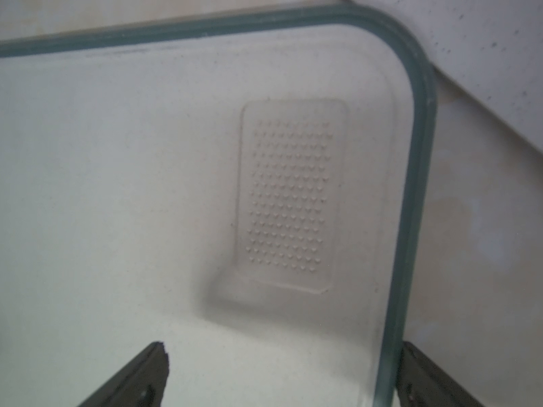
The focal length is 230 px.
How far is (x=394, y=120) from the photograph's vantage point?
8.4 centimetres

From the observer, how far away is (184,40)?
4.11 inches

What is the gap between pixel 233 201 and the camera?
0.107 metres

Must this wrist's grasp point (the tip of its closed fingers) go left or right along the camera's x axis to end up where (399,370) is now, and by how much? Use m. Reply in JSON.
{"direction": "right", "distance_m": 0.044}

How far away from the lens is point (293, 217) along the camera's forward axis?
10.0cm

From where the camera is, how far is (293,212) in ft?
0.328

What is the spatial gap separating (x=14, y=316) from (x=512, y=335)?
0.279 m

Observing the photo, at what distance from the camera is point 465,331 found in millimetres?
83

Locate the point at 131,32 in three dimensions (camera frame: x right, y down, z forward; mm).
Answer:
(-65, -75, 113)

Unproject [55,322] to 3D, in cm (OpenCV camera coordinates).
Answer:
(-13.6, 7.0, 15.0)

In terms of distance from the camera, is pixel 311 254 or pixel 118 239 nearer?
pixel 311 254

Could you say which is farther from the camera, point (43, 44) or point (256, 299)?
point (43, 44)

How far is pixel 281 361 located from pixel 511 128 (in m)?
0.127

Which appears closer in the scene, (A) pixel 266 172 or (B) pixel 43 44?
(A) pixel 266 172

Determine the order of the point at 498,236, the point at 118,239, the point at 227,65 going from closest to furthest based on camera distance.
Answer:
the point at 498,236, the point at 227,65, the point at 118,239

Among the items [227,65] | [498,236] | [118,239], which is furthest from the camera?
[118,239]

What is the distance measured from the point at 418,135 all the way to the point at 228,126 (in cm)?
7.6

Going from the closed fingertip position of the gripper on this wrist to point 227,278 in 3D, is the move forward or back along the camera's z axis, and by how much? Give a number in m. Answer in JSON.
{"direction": "forward", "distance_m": 0.019}

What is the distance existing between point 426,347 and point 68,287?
0.193m

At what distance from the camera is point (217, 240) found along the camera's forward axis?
111 millimetres

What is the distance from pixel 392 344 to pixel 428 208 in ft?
0.171

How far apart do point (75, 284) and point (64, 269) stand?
0.011 meters

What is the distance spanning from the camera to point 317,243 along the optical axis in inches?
3.88

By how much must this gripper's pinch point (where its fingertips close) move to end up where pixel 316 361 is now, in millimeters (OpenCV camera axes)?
(15, 16, 10)

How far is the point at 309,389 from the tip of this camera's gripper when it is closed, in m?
0.035

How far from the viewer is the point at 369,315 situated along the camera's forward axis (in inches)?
3.72

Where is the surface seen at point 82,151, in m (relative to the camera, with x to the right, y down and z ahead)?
(-0.100, -0.026, 0.128)
